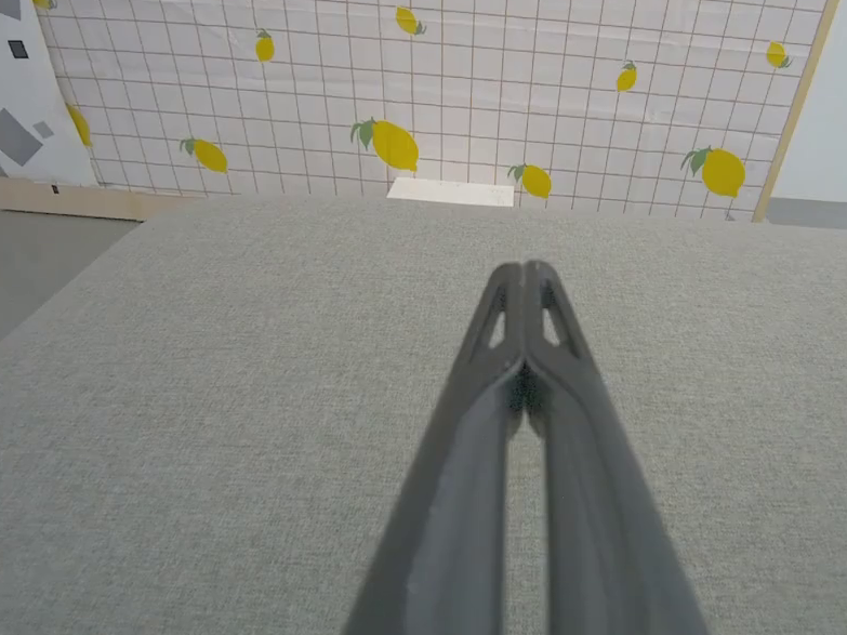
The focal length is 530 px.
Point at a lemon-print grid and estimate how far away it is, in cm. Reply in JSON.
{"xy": [166, 78], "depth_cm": 88.5}
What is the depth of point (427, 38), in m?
0.843
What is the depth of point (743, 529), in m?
0.213
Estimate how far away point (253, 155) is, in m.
0.958
